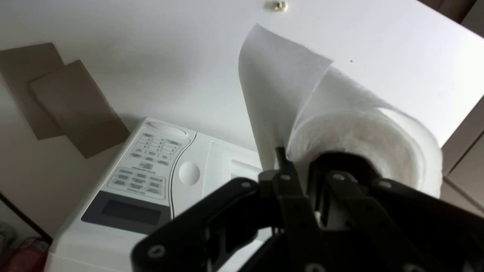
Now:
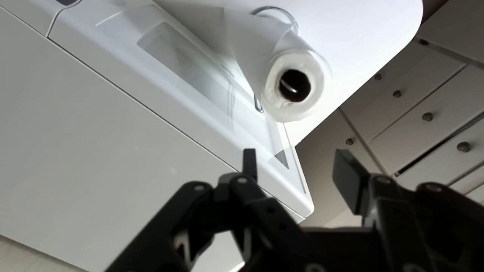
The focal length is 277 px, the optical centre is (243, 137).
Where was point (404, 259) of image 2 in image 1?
on the gripper
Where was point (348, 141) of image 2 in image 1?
hidden
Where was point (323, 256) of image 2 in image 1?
on the gripper
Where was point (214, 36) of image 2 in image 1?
hidden
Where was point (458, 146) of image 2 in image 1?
out of view
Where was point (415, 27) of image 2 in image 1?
out of view
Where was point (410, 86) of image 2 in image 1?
hidden
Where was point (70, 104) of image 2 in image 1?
out of view
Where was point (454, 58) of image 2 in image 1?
out of view
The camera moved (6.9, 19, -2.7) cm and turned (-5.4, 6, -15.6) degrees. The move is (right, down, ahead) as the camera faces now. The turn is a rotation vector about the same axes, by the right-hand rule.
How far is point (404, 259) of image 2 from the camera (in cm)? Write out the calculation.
Match in image 1: it moves with the camera, so can't triangulate
Depth ≈ 7.2 cm
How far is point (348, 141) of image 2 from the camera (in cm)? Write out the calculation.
Match in image 1: hidden, so can't triangulate
Depth ≈ 116.9 cm
